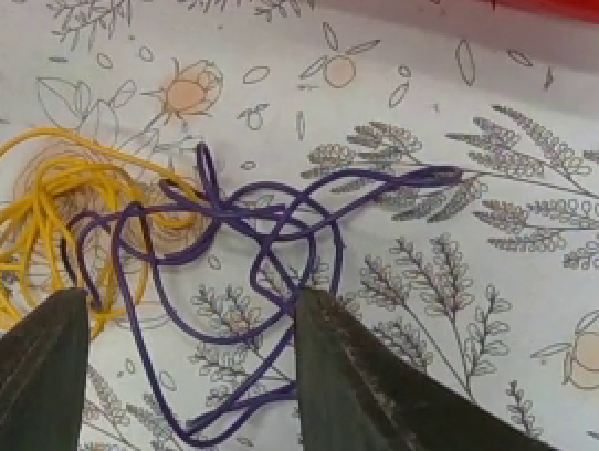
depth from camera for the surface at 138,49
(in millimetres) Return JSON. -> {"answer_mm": 273}
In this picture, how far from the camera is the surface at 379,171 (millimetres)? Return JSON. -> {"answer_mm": 239}
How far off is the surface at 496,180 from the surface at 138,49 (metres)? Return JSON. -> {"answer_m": 0.119}
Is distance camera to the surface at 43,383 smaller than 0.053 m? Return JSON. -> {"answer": false}
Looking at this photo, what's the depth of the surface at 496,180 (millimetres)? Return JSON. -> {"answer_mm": 229}
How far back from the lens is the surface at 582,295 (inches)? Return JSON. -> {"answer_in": 8.6}
